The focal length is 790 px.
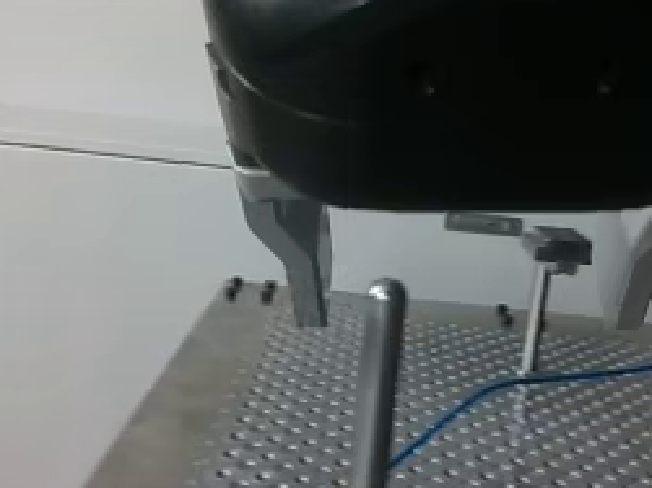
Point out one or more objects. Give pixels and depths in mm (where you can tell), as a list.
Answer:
- blue cable (637,369)
- upright post (375,414): 229 mm

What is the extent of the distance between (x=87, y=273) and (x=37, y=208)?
117 mm

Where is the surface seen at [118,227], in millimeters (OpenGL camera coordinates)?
(-306, 24, -1213)

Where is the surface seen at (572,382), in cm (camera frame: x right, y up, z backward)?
(18.0, -10.2, -56.1)

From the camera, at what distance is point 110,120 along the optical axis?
1.204m

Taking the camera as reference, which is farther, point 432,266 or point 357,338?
point 432,266

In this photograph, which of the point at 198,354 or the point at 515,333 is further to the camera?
the point at 515,333

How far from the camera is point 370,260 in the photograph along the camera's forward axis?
118.1 cm

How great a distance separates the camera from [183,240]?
3.970ft

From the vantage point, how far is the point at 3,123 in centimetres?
119.5

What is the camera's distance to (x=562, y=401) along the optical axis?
529mm

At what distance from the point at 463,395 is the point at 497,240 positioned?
0.659 meters

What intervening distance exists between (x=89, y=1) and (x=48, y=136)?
199 millimetres

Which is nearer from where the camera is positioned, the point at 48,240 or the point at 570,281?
the point at 570,281

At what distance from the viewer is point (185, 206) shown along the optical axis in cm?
119.5

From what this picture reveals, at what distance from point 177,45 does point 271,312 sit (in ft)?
2.088

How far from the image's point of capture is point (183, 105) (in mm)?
1189

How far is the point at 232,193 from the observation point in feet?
3.887
